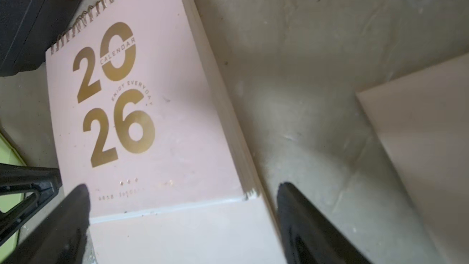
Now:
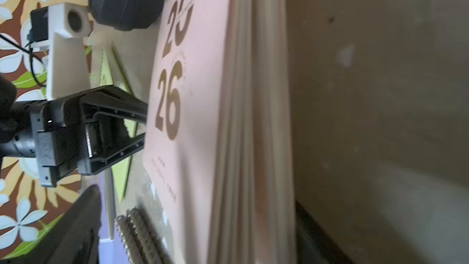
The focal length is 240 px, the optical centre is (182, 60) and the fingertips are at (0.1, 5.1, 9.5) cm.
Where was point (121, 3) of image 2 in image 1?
[5, 46]
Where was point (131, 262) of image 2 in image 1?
out of view
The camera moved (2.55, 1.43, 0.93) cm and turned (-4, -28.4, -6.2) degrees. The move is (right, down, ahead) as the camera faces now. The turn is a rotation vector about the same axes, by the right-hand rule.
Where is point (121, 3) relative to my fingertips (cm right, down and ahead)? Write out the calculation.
Same point in image 1: (5, 46)
Lens distortion: small
Corrected for the turn = (5, 46) rotated by (4, 28.4, 6.2) degrees = (150, 23)
Shift in x = 150 − 121 = 29 px
Pixels from centre = 150 − 182 = -32 px
Depth = (focal length × move right − pixels from centre × move ahead) / shift = (240 × 2.55 − (-32) × 0.93) / 29 = (612 − (-29.76)) / 29 = 641.76 / 29 = 22.1 cm
Right of the camera ≈ -5.6 cm
Down from the camera ≈ -4.9 cm
From the fingertips = (right, down, depth) − fingertips = (-5.6, -4.9, 22.1) − (0.1, 5.1, 9.5) = (-5.7, -10.0, 12.6) cm
Between the fingers? no
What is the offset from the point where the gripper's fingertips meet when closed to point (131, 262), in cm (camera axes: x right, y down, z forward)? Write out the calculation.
Same point in image 1: out of view, so can't triangulate
Depth by eye ≈ 23.7 cm
Right of the camera ≈ -5.0 cm
Down from the camera ≈ 18.6 cm
From the fingertips = (right, down, depth) − fingertips = (-5.0, 18.6, 23.7) − (0.1, 5.1, 9.5) = (-5.1, 13.5, 14.2) cm
Between the fingers? no
